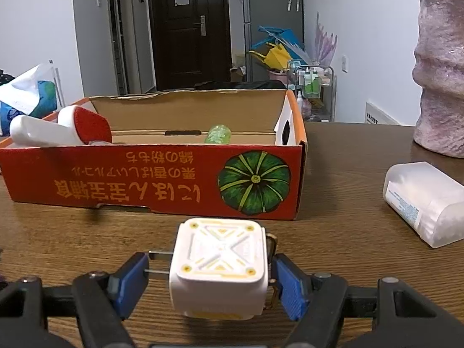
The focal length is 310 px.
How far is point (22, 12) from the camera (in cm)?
216.2
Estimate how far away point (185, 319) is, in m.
0.183
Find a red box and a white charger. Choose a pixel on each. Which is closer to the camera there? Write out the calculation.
Red box: pixel (151, 183), depth ≈ 27.3 cm
White charger: pixel (220, 267), depth ≈ 12.1 cm
Compare the depths: 12.1 < 27.3
Answer: white charger
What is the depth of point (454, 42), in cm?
29.2
